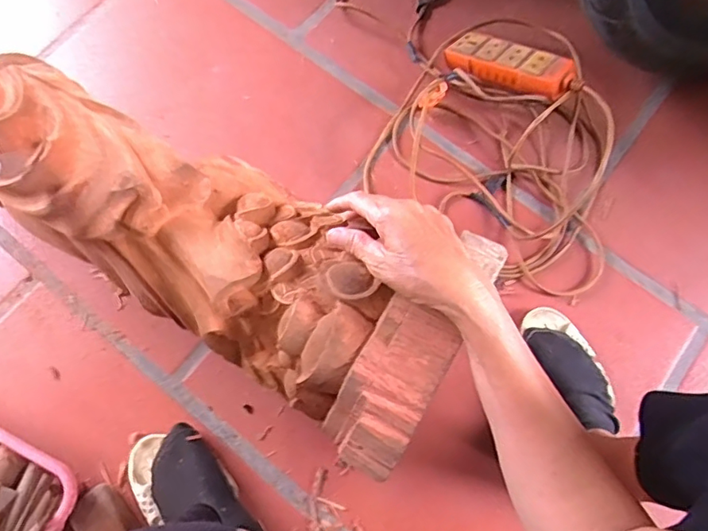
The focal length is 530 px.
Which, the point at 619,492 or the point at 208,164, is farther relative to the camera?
the point at 208,164

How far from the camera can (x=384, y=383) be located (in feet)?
1.354

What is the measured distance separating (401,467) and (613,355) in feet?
1.055

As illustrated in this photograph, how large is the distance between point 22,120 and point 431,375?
444mm

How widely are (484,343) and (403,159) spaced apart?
0.450 meters

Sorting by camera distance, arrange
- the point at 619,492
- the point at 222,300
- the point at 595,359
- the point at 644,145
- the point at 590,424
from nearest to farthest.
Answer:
the point at 619,492
the point at 222,300
the point at 590,424
the point at 595,359
the point at 644,145

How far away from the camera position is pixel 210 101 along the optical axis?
2.669 ft

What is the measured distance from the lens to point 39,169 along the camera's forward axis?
48.6 centimetres

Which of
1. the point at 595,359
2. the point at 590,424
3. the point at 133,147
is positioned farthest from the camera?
the point at 595,359

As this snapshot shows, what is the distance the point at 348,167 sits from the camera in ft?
2.607

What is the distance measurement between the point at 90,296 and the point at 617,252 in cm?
74.7

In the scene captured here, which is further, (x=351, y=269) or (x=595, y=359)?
(x=595, y=359)

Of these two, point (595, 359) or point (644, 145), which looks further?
point (644, 145)

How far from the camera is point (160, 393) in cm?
69.0

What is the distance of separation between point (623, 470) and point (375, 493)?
288mm

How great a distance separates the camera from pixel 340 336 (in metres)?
0.422

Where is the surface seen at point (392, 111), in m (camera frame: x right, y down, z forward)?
(0.059, -0.236, 0.809)

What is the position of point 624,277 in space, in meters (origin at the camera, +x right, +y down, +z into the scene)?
(0.389, 0.018, 0.758)

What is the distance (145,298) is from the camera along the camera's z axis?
0.534m

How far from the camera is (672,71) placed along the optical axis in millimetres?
778

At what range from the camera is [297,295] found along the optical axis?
1.505 feet

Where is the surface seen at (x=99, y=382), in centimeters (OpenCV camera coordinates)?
(-33.5, 15.4, 69.1)

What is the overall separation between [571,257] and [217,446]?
0.538 metres
